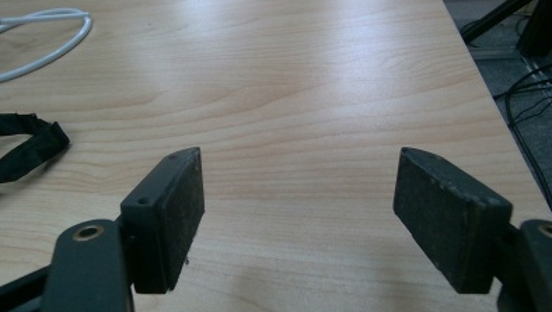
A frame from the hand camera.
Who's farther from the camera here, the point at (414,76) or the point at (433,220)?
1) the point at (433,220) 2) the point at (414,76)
2
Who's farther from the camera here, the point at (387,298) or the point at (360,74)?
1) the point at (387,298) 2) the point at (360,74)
2
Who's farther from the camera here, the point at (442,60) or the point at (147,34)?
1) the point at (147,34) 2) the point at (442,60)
1
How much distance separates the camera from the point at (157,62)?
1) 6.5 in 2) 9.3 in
2
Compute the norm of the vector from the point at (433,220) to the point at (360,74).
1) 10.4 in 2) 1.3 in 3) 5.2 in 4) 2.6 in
3
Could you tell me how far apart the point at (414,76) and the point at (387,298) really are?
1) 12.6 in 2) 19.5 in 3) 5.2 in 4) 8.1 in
3
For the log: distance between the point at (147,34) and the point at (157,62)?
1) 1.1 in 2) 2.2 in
2
